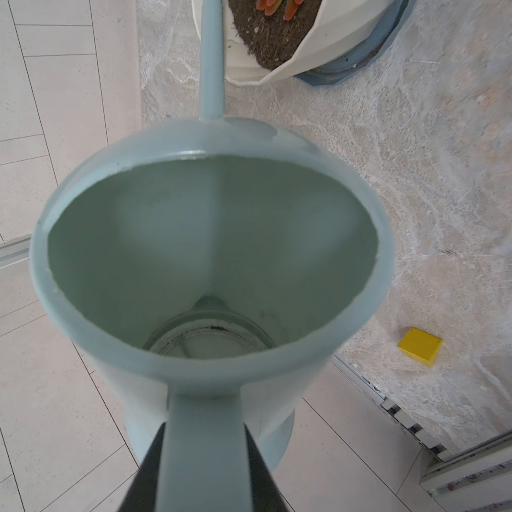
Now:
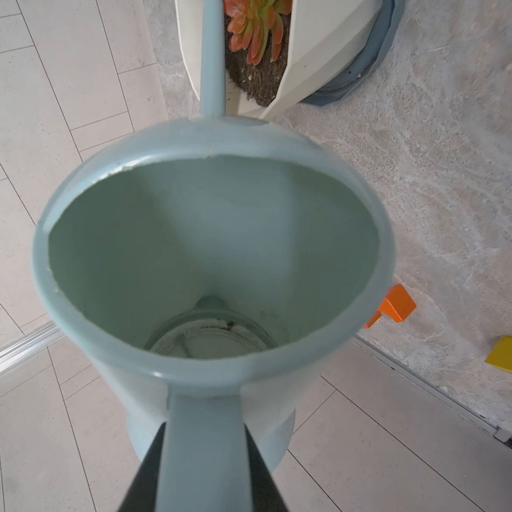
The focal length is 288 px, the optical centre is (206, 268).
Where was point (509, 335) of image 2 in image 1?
[416, 326]
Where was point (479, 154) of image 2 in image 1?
[435, 170]
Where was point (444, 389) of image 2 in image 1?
[354, 365]
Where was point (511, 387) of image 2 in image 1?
[406, 368]
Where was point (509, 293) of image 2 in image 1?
[425, 293]
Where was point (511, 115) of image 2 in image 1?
[469, 142]
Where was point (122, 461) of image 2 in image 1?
[45, 414]
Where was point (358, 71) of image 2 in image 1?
[354, 61]
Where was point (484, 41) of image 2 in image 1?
[467, 68]
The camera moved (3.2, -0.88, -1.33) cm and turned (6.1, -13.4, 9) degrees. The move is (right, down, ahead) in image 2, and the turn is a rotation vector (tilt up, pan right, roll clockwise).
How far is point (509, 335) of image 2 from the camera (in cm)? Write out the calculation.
Same point in image 1: (416, 326)
Lens distortion: small, but non-square pixels can throw off triangulation
Depth by eye: about 26.5 cm
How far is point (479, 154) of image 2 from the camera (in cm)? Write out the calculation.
Same point in image 1: (435, 170)
Lens distortion: small, but non-square pixels can throw off triangulation
Depth by eye: about 22.7 cm
